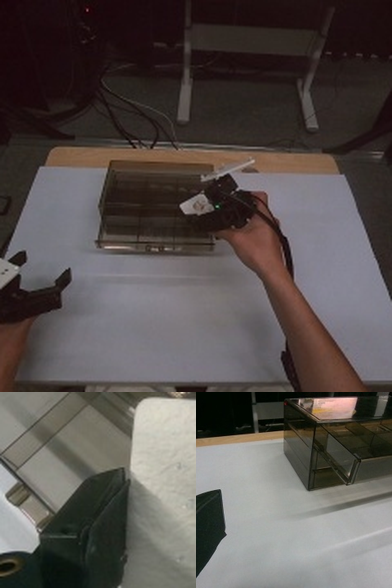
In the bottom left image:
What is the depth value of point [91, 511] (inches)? ~3.0 inches
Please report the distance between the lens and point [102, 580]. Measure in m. ~0.077 metres
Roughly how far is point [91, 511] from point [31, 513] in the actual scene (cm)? ~11.6 centimetres
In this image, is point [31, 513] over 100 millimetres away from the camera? yes
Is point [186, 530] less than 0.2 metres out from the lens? yes
